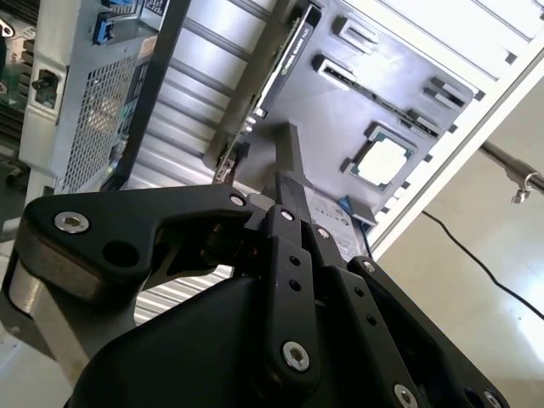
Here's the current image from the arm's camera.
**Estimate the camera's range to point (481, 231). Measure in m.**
About 1.493 metres

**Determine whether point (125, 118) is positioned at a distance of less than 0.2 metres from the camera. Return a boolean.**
False

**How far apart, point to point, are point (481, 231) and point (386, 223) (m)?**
About 1.333 metres

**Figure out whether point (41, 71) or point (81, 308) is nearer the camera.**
Point (81, 308)

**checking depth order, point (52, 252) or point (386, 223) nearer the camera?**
Point (52, 252)

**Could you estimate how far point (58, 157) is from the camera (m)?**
About 0.207 metres

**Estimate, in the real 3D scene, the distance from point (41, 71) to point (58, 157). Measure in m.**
About 0.055 metres

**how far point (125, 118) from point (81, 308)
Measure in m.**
About 0.289 metres

